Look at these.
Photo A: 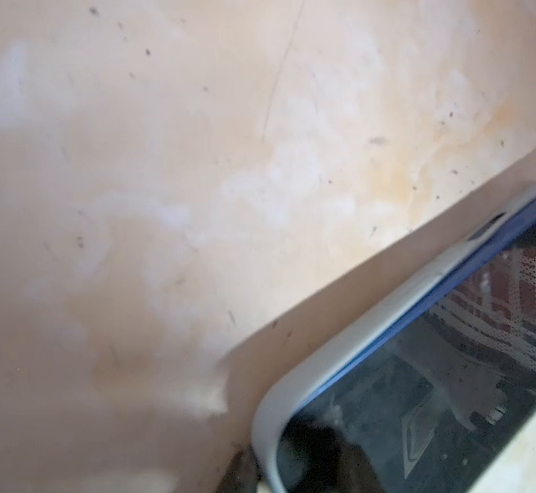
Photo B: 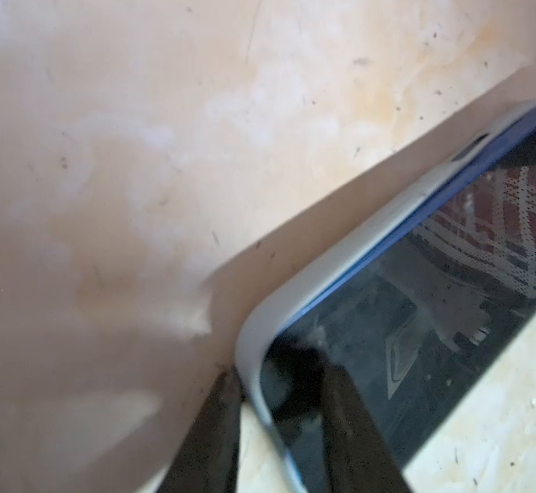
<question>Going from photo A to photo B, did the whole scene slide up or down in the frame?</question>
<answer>up</answer>
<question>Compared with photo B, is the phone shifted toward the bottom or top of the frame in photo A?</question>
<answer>bottom</answer>
